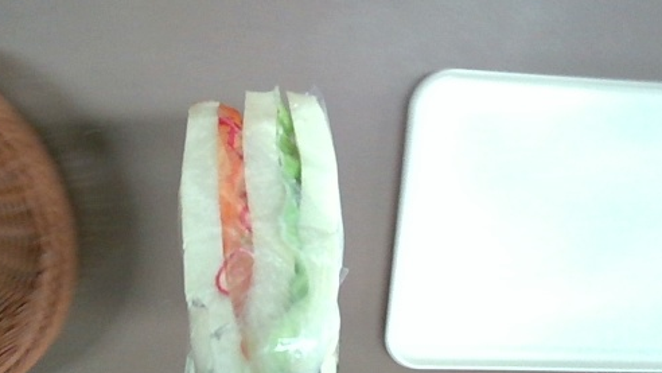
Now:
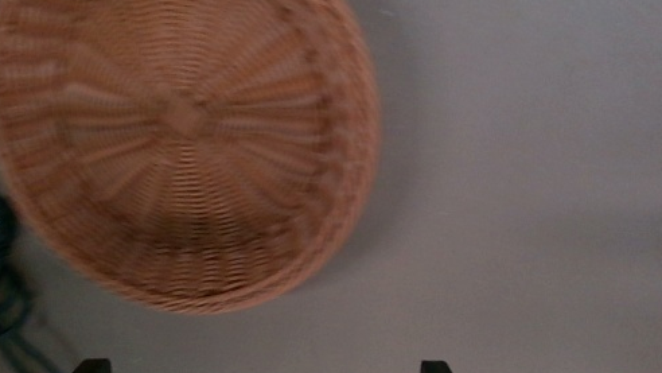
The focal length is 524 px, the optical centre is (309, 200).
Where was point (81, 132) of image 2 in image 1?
out of view
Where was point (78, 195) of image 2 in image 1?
out of view
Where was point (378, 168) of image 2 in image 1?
[101, 262]
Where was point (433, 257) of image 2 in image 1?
[162, 336]
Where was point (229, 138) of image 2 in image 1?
out of view
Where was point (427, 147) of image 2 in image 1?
[141, 242]
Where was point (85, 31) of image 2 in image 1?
out of view
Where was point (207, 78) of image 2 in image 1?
out of view
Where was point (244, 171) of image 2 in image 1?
out of view
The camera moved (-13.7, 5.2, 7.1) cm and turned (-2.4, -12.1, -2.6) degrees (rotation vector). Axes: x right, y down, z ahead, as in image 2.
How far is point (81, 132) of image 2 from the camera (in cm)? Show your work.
Same point in image 1: out of view, so can't triangulate
Estimated depth ≈ 42.4 cm
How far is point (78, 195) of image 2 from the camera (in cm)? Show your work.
Same point in image 1: out of view, so can't triangulate
Estimated depth ≈ 43.2 cm
